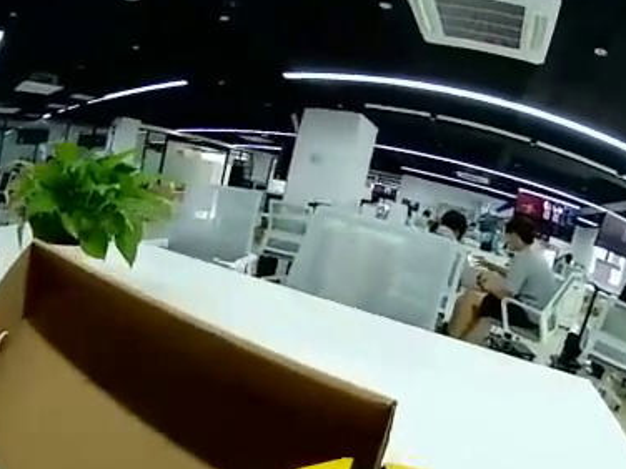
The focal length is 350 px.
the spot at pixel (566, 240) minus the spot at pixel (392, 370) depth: 2.0m
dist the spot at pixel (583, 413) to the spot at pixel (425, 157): 4.8m
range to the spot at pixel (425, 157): 4.9m
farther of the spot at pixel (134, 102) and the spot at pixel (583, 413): the spot at pixel (134, 102)
